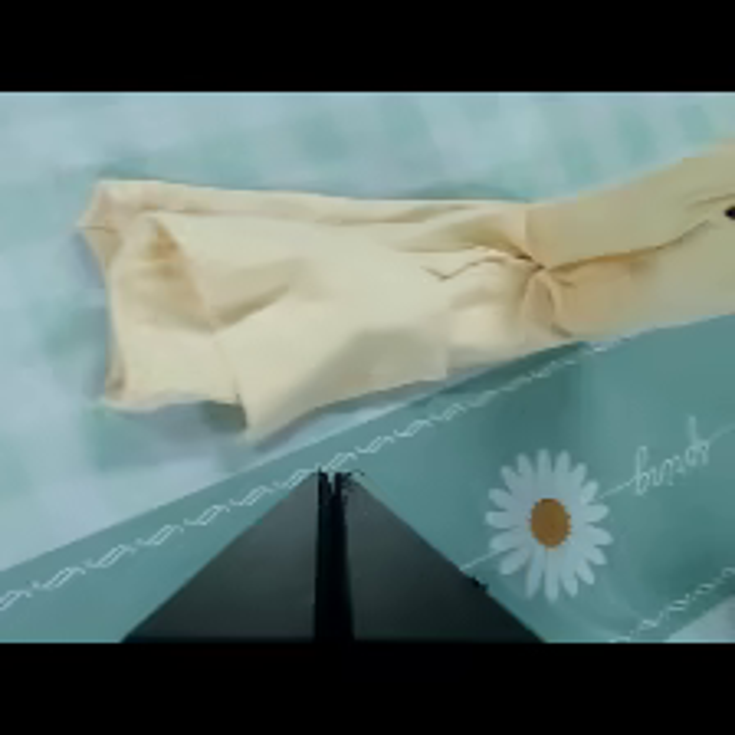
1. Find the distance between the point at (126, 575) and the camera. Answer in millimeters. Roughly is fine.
514
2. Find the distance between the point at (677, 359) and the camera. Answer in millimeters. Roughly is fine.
714
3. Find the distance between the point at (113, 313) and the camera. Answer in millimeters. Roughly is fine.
527
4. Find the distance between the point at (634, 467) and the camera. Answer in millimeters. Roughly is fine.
679
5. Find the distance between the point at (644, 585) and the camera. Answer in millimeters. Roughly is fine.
665
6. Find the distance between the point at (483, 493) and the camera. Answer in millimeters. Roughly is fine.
621
